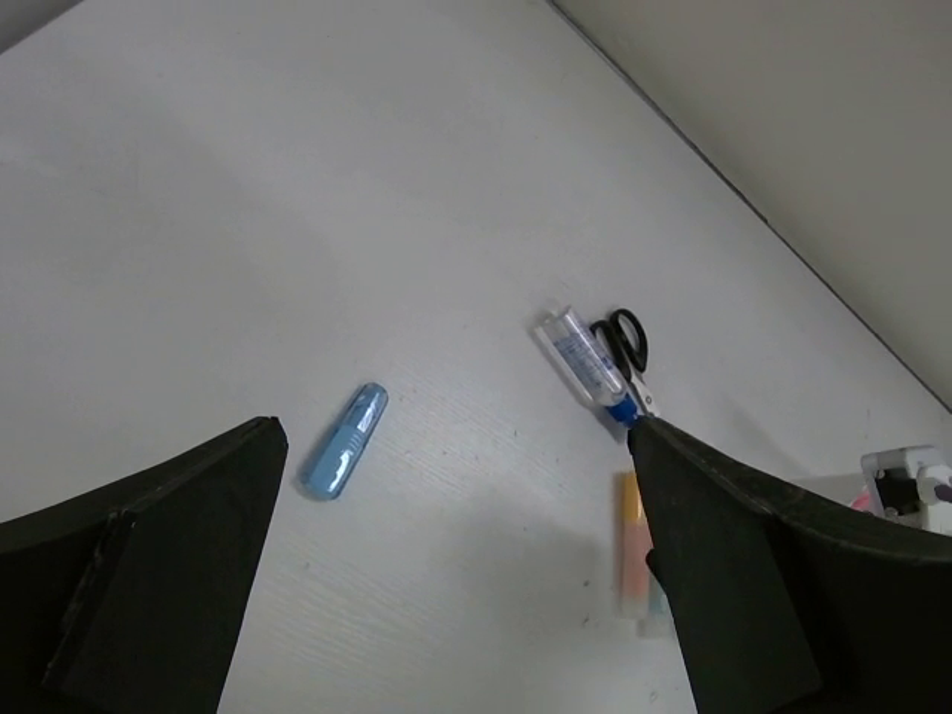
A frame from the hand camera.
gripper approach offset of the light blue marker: 0.109 meters.
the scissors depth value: 0.524 meters.
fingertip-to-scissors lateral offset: Right 0.127 meters.
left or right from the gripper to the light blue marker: Left.
